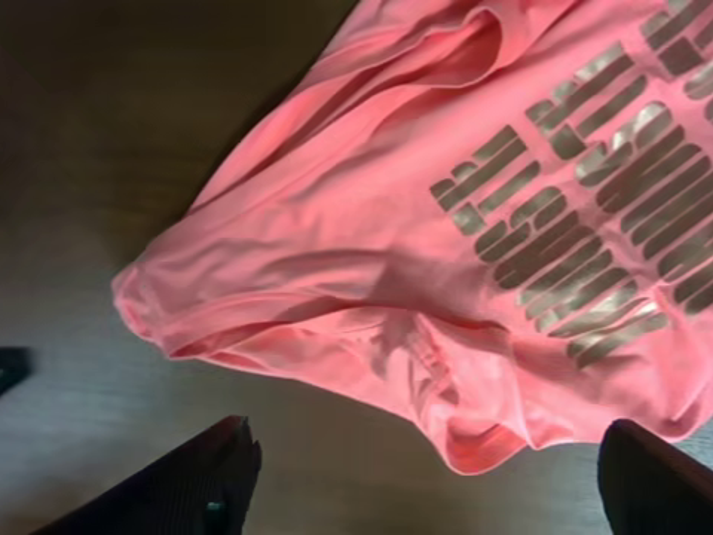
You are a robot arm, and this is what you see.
Determine how far the end effector tips are from the cloth located at (544, 231).
[A] 47.9 cm [B] 212.1 cm [C] 100.8 cm [D] 22.8 cm
-> D
